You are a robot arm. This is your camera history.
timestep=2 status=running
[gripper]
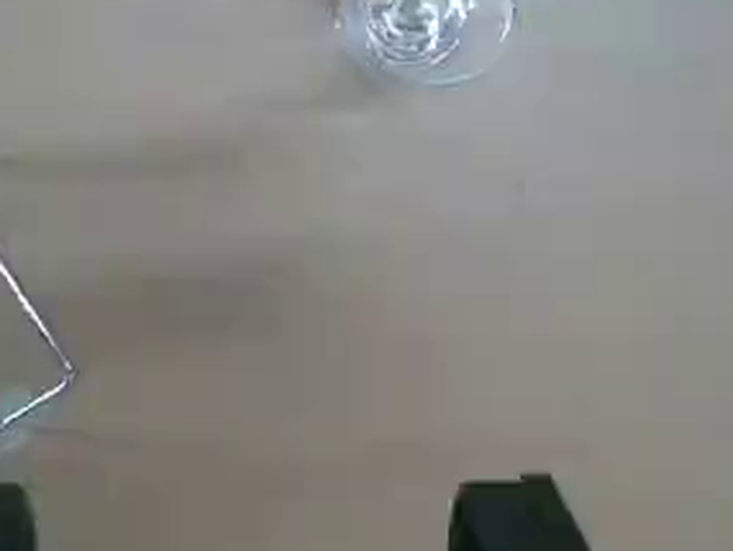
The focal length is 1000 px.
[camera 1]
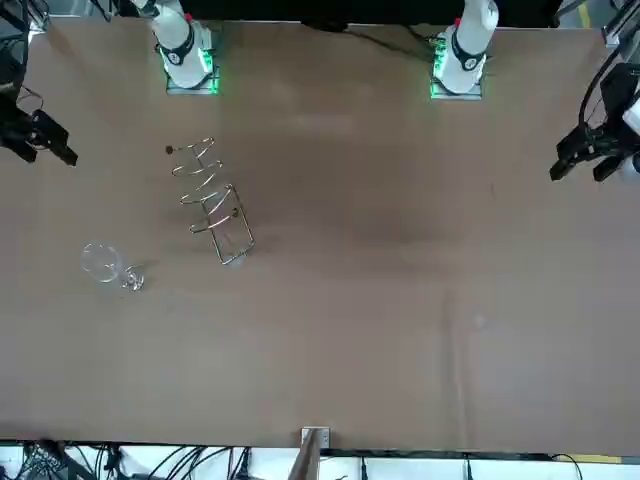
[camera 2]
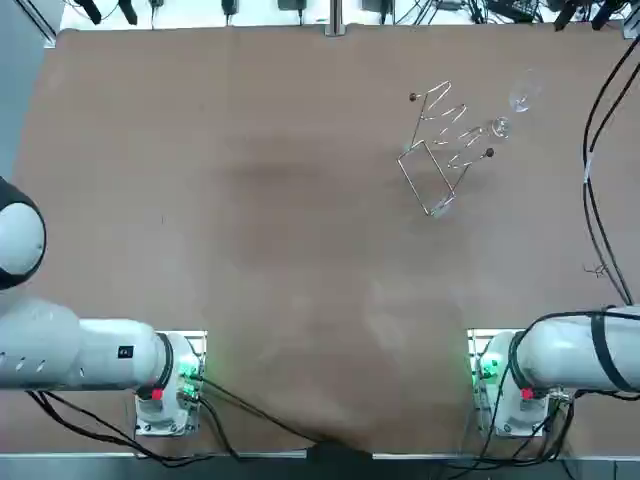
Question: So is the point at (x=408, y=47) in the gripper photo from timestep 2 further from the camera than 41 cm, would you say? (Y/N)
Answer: Y

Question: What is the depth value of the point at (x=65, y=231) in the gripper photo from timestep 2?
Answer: about 59.1 cm

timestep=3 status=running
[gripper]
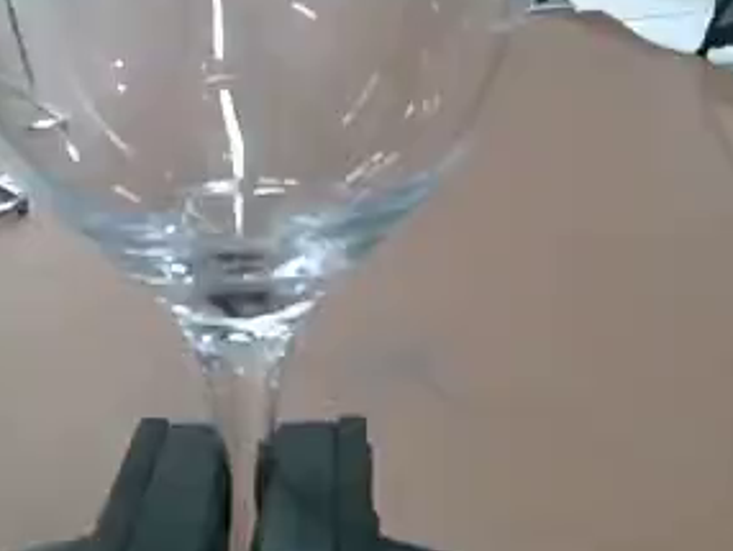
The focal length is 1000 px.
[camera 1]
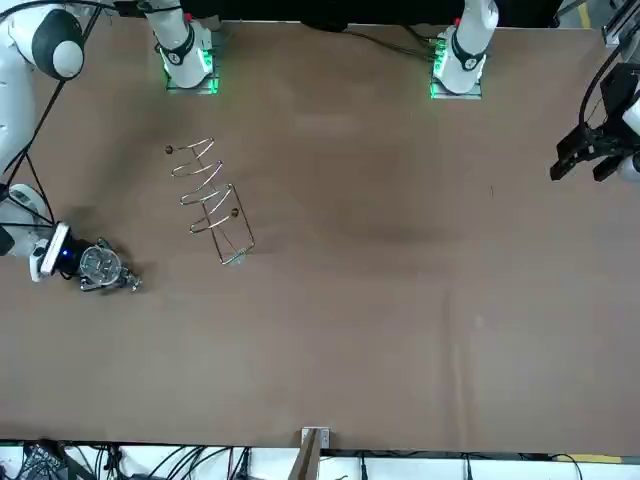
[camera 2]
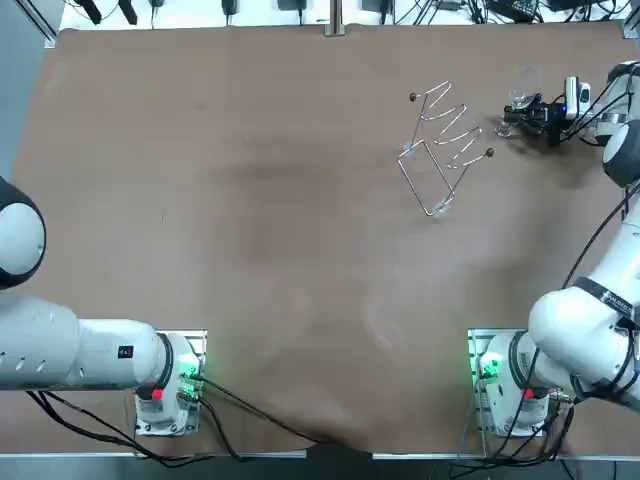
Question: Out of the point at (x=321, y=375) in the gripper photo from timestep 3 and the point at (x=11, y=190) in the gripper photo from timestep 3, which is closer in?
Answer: the point at (x=321, y=375) in the gripper photo from timestep 3

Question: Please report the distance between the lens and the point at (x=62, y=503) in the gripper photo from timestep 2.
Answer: about 63.3 cm

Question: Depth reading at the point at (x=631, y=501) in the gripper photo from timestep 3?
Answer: about 25.0 cm

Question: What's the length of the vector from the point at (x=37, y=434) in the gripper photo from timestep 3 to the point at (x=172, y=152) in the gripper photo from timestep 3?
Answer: about 19.4 cm

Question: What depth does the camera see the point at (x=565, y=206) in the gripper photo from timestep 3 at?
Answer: about 42.0 cm

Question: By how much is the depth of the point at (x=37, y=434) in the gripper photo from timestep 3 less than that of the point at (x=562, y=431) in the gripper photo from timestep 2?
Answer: 36.2 cm

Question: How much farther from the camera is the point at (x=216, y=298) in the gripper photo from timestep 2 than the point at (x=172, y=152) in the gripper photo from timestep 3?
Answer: 49.6 cm

